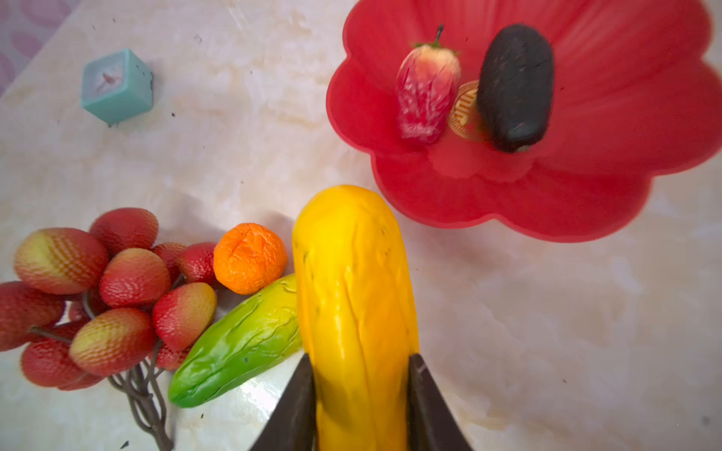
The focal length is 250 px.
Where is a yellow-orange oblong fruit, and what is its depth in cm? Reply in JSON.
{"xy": [357, 311], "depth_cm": 7.7}
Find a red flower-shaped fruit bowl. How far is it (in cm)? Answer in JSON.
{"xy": [635, 123], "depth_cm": 16.9}
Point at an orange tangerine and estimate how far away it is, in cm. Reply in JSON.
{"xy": [249, 254], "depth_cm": 17.7}
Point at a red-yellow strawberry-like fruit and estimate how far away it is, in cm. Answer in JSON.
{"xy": [61, 257], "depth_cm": 14.4}
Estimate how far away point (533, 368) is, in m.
0.17
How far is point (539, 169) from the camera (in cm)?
19.7
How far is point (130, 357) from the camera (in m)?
0.15
